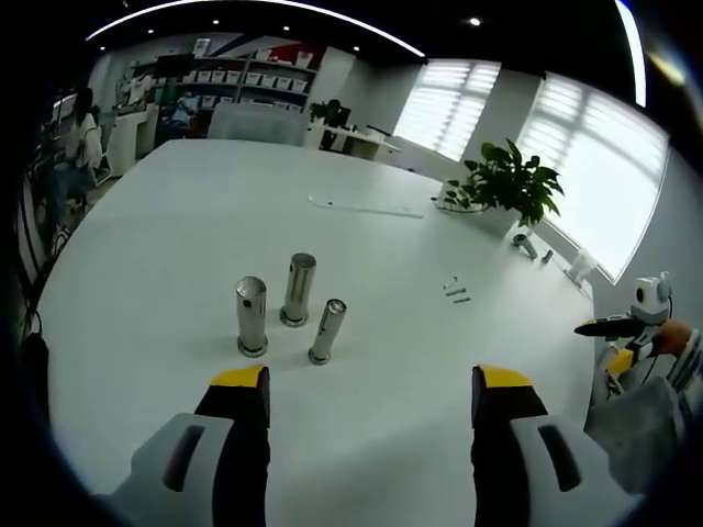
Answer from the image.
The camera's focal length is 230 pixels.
**Question:** Need depth of the spot at pixel (424, 199) from the camera.
**Answer:** About 0.76 metres.

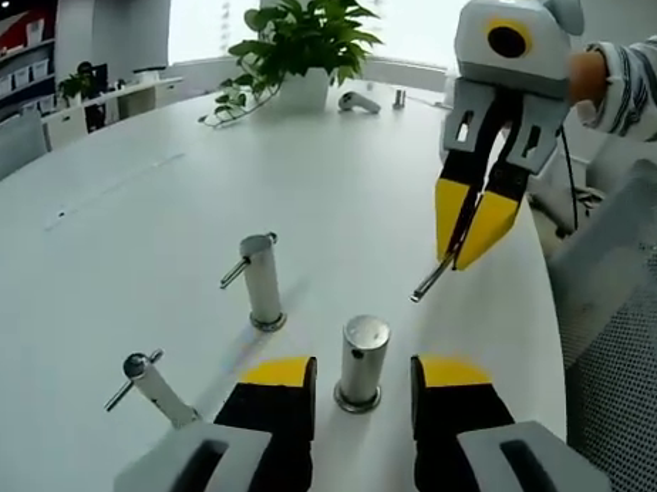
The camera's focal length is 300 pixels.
**Question:** Need depth of the spot at pixel (324, 357) from the camera.
**Answer:** About 0.18 metres.

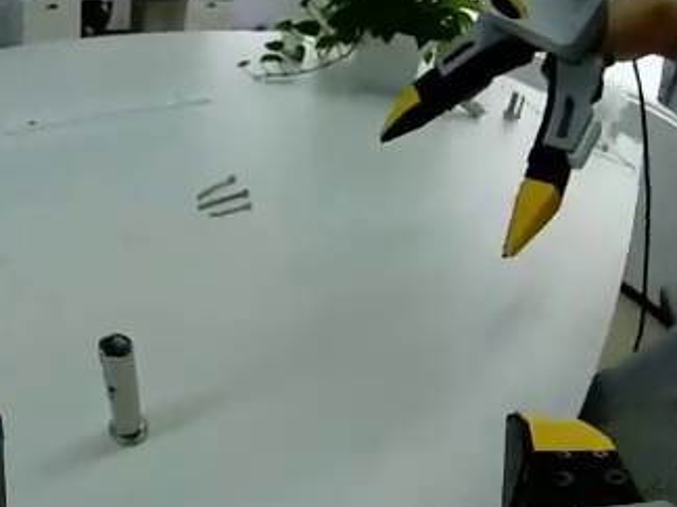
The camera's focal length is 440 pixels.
**Question:** Need depth of the spot at pixel (243, 280) from the camera.
**Answer:** About 0.29 metres.

